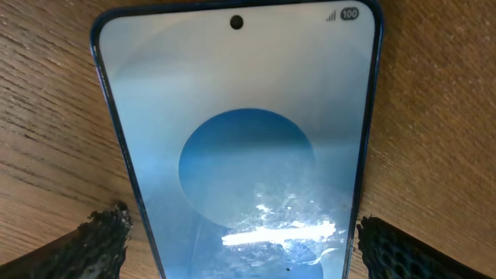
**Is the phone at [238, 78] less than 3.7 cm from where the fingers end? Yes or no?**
No.

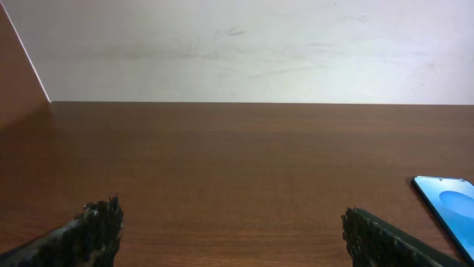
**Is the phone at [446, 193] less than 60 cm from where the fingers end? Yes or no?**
Yes.

